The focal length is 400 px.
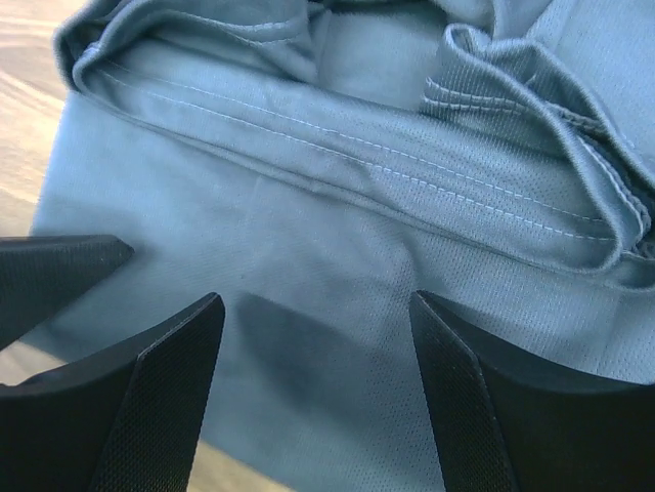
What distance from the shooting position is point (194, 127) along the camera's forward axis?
0.157 metres

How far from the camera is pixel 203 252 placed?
6.68 inches

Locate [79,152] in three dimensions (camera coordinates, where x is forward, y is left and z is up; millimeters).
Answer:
(187, 118, 45)

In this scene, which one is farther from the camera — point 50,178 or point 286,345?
point 50,178

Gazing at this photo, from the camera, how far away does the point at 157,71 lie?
16.4 cm

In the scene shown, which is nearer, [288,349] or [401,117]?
[401,117]

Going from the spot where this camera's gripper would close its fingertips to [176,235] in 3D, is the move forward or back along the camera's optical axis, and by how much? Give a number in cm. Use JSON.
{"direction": "forward", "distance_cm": 2.3}

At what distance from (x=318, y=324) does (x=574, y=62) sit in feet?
0.411

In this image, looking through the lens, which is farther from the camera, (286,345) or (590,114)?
(286,345)

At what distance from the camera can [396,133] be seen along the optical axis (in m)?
0.140

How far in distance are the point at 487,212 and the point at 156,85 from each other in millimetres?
137

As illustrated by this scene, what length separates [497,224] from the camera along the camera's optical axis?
131 millimetres

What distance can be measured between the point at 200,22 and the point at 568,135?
13.2 cm

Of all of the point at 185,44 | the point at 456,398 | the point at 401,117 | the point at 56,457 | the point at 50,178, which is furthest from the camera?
the point at 50,178

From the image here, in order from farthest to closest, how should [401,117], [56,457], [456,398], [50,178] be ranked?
[50,178], [401,117], [456,398], [56,457]

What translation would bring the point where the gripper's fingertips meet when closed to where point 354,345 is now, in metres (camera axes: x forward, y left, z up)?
(0.005, -0.015, -0.018)

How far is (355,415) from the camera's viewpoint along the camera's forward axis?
0.157 meters

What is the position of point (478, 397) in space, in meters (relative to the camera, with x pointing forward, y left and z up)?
(0.083, -0.031, -0.031)

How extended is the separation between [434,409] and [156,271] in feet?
0.416

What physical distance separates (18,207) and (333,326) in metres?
0.184

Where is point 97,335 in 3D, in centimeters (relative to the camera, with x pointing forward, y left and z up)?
(19.0, 11.1, -4.2)

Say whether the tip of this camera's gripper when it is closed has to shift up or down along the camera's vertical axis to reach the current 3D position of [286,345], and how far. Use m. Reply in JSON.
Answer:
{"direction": "down", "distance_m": 0.020}

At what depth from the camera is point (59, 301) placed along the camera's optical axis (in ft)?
0.532

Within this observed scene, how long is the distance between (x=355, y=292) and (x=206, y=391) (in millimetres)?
62

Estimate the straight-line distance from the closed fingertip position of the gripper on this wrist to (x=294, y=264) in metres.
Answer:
0.018

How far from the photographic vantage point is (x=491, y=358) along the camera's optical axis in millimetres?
84

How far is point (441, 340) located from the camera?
0.362ft
